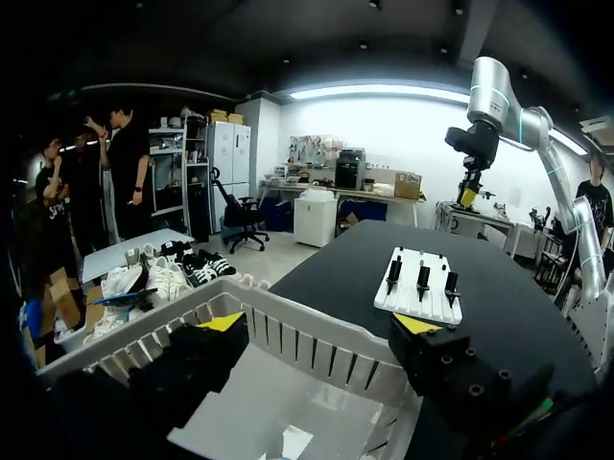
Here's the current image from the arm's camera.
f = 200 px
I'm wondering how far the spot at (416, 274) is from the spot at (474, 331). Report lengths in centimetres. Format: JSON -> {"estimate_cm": 20}
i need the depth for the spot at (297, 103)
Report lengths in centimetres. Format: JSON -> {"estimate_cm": 346}
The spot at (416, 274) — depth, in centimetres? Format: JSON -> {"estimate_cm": 41}
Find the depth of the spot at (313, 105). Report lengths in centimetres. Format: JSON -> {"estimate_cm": 334}
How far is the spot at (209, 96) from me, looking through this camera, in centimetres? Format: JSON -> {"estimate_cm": 265}
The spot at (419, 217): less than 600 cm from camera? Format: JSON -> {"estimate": true}
